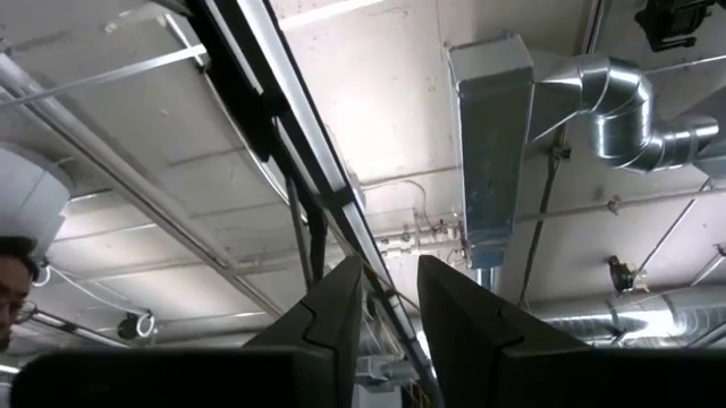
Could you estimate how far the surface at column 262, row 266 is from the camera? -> 3696 millimetres.
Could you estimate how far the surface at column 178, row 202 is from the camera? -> 3067 millimetres.
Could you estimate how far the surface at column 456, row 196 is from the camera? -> 3005 millimetres.
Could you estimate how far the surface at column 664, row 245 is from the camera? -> 3520 millimetres.
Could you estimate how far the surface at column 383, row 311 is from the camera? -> 2961 millimetres.
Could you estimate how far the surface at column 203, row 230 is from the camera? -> 3381 millimetres.
